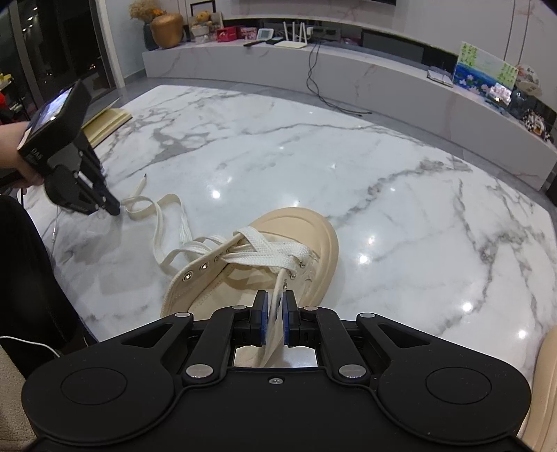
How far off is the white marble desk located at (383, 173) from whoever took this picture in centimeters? approx. 37.6 centimetres
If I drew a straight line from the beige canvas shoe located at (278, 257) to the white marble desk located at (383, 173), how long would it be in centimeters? approx. 27.1 centimetres
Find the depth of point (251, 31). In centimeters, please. approx. 153.4 centimetres
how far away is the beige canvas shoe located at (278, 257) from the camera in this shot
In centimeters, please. approx. 19.2 centimetres
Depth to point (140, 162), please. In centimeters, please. approx. 42.0 centimetres
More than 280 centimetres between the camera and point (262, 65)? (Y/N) N
